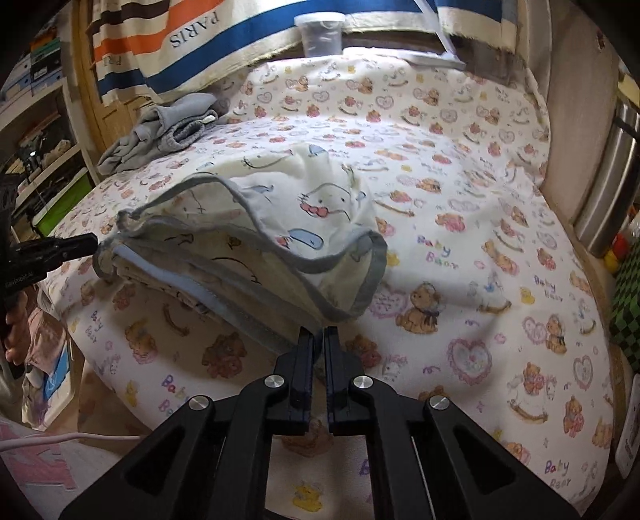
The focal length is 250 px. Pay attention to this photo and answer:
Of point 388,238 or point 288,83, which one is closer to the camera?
point 388,238

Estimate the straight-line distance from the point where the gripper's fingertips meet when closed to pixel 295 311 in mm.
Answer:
22

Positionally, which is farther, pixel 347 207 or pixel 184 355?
pixel 347 207

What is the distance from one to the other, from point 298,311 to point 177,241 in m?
0.097

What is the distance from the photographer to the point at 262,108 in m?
0.480

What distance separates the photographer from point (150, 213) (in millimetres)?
152

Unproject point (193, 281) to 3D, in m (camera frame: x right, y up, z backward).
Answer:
(-0.077, -0.007, -0.136)

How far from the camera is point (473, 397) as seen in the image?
11.4cm

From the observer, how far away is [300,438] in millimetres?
110

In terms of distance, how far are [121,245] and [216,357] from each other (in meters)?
0.128

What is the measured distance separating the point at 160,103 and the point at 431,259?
74.6 centimetres

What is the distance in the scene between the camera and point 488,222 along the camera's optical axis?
208 mm

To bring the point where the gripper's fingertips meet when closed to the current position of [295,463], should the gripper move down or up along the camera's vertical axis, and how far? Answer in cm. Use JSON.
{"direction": "down", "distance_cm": 6.6}

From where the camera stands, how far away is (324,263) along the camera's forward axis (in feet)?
0.411

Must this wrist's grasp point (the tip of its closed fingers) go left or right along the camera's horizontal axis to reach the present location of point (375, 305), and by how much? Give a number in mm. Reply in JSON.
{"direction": "right", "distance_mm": 37}

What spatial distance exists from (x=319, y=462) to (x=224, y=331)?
105mm

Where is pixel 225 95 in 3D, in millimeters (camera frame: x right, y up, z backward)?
(-238, 437, -470)

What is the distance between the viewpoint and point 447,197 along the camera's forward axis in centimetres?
23.7

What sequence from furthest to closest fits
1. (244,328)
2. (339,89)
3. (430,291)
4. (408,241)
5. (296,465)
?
(339,89) → (408,241) → (430,291) → (244,328) → (296,465)

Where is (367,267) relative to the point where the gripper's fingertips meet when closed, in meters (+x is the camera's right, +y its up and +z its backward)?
(0.025, 0.038, -0.006)

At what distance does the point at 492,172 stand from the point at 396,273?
382 mm

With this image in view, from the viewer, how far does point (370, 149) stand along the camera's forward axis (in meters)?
0.328

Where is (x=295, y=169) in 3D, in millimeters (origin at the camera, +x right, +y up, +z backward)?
(-23, 92, -211)

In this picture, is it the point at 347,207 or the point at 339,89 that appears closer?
the point at 347,207

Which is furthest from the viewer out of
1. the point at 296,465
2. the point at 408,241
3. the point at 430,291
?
the point at 408,241

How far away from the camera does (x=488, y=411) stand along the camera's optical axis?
0.106 meters

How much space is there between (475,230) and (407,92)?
0.353 metres
